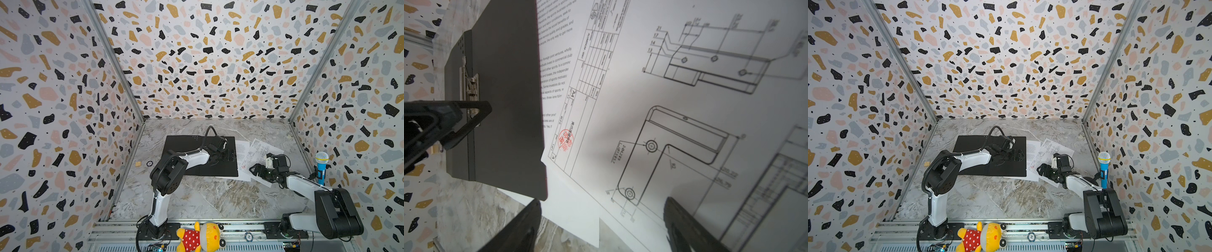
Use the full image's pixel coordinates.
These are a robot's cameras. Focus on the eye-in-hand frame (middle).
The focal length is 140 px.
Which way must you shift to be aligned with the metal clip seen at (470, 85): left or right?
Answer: left
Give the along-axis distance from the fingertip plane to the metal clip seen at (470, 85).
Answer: 9.1 inches
